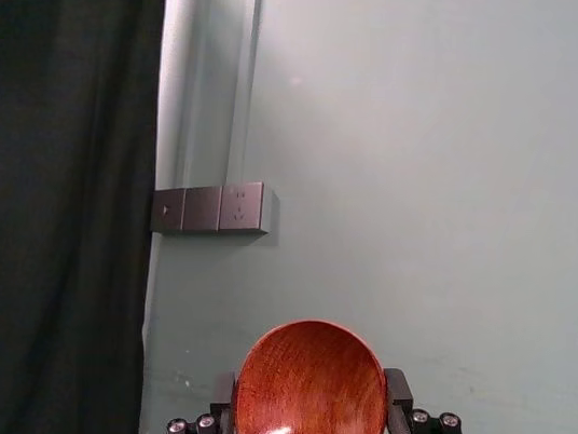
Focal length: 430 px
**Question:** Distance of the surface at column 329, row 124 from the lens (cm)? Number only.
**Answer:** 77.0

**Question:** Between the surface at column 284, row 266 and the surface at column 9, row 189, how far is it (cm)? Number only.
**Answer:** 49.1

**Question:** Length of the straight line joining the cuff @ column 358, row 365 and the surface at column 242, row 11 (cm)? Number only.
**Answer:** cuff not visible

